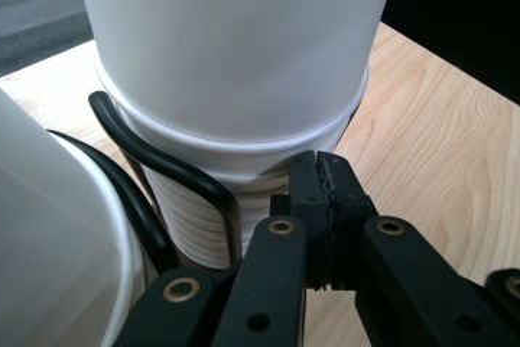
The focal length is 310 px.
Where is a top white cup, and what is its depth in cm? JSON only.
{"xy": [239, 70], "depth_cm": 8.0}
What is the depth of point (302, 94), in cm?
9.2
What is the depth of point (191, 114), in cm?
9.2
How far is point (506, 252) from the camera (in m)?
0.24
